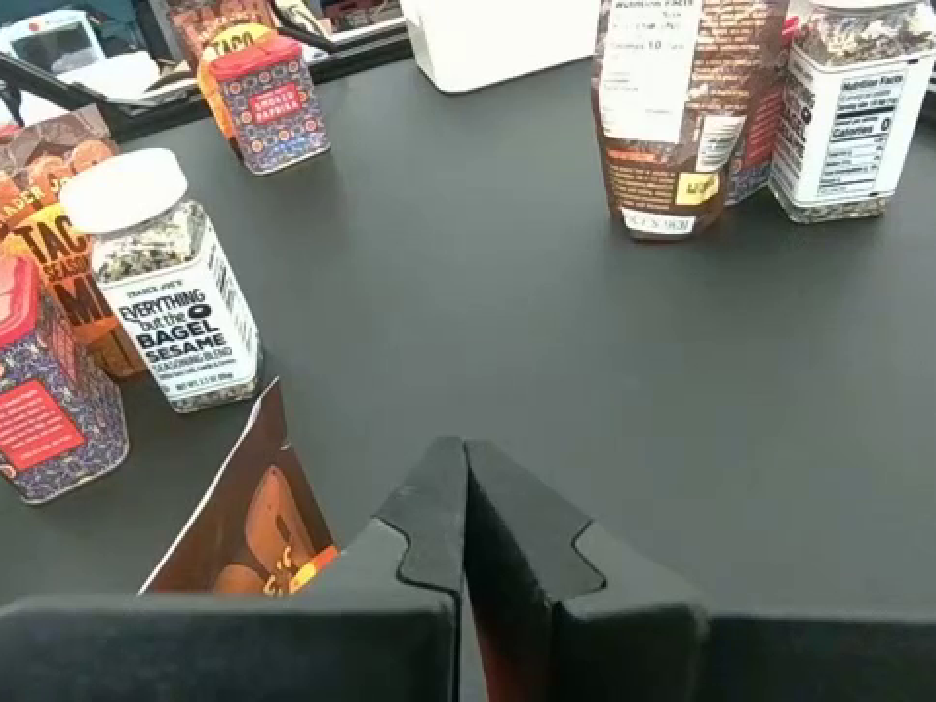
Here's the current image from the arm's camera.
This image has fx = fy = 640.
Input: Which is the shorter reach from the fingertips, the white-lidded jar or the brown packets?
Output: My pick is the white-lidded jar.
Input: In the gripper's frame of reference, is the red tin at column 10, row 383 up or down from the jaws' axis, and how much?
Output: It's 4 cm down.
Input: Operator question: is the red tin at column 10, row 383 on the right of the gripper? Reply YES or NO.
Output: NO
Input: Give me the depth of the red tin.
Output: 23 cm.
